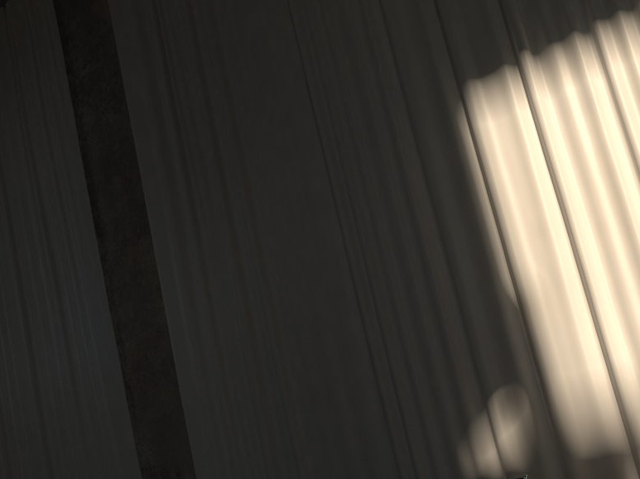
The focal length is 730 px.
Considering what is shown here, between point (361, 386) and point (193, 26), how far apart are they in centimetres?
482

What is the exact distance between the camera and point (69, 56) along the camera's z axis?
412 inches

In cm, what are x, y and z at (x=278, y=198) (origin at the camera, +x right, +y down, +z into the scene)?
(-46, -43, 812)

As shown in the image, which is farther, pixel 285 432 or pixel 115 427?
pixel 115 427

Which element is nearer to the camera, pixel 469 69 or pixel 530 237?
pixel 530 237

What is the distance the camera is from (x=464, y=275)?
685 centimetres

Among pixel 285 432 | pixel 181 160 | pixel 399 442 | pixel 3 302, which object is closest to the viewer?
pixel 399 442

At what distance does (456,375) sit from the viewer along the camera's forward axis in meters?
6.73

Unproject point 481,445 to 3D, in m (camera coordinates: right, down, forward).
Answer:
(1.49, 1.90, 6.55)

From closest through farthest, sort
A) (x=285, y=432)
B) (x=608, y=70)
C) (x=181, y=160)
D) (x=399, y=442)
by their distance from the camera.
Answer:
1. (x=608, y=70)
2. (x=399, y=442)
3. (x=285, y=432)
4. (x=181, y=160)

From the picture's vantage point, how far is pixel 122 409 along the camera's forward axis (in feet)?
29.4

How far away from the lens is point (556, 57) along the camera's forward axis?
6756 mm

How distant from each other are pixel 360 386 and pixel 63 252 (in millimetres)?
4814

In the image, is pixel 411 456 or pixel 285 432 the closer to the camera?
pixel 411 456

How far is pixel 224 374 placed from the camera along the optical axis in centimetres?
815

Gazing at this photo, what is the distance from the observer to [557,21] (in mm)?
6822

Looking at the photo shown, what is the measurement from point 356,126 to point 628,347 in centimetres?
344

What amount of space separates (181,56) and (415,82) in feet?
10.5

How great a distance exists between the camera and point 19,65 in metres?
10.8

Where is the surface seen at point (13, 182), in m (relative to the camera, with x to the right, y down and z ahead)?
(-4.37, -0.80, 10.55)

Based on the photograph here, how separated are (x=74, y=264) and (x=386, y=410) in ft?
16.2

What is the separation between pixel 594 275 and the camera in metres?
6.24

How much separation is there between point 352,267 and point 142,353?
3253mm
